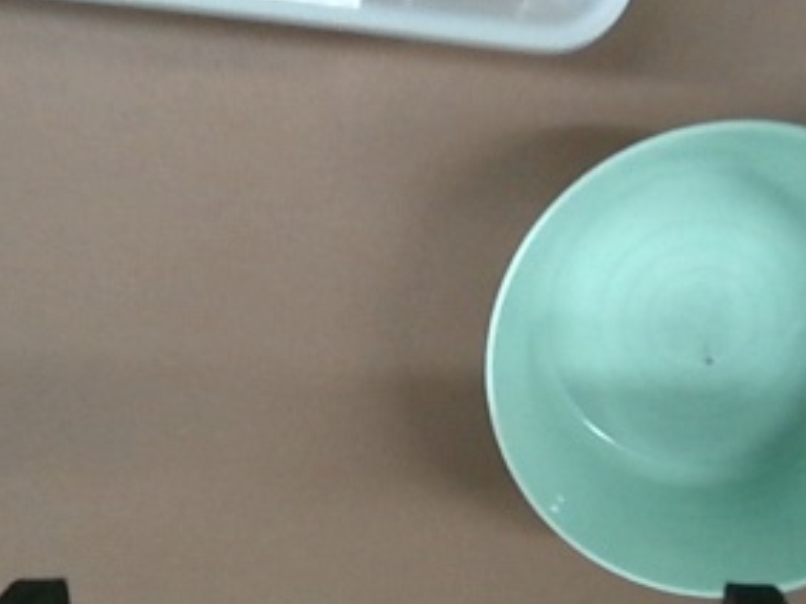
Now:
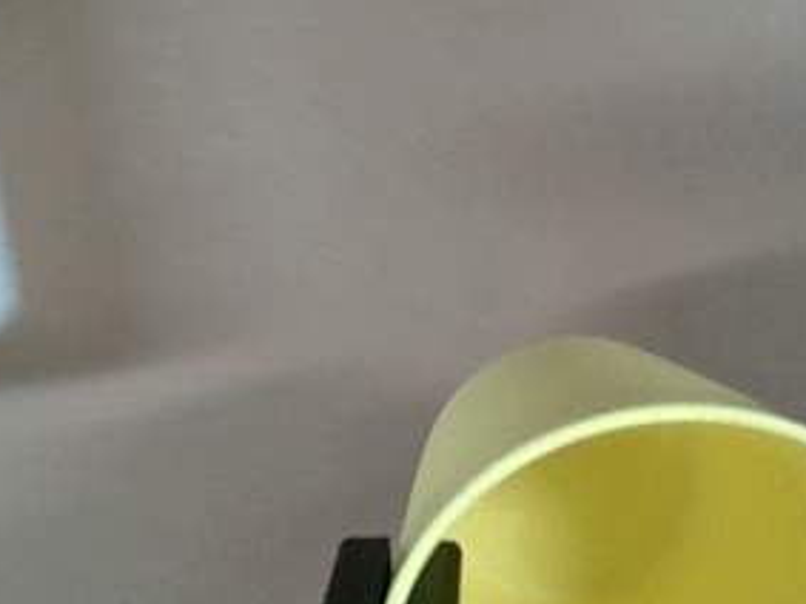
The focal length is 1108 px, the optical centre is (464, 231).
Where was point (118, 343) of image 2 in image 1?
[647, 58]
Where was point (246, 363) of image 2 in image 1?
[757, 109]
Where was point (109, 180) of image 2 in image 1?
out of view
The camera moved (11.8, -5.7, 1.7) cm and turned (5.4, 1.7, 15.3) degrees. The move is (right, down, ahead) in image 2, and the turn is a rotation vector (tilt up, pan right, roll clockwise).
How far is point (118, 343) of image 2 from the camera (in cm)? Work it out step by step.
In image 1: (647, 58)
Lens distortion: small
With the camera's turn undone = (647, 58) rotated by (-5.4, -1.7, -15.3) degrees = (574, 126)
Disparity in x = 574 - 118 = 456 px
Pixels from centre = 574 - 464 = 110 px
Depth = (focal length * move right - pixels from centre * move ahead) / disparity = (1108 * 11.8 - 110 * 1.7) / 456 = (13074.4 - 187) / 456 = 12887.4 / 456 = 28.3 cm
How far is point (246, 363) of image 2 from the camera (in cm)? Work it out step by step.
In image 1: (757, 109)
Lens distortion: small
With the camera's turn undone = (757, 109) rotated by (-5.4, -1.7, -15.3) degrees = (692, 146)
Disparity in x = 692 - 246 = 446 px
Pixels from centre = 692 - 464 = 228 px
Depth = (focal length * move right - pixels from centre * move ahead) / disparity = (1108 * 11.8 - 228 * 1.7) / 446 = (13074.4 - 387.6) / 446 = 12686.8 / 446 = 28.4 cm
